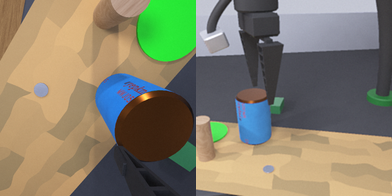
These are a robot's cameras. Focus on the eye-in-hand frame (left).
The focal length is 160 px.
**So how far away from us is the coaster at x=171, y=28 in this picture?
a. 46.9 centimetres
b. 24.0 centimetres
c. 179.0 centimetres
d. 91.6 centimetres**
b

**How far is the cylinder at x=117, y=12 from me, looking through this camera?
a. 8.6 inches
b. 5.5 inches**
b

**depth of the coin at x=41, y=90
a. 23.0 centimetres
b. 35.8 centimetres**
a

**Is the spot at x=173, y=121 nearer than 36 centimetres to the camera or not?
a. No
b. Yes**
b

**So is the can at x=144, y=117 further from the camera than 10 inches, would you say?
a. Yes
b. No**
b

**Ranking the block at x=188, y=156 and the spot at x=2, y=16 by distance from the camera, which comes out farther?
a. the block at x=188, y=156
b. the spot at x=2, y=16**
b

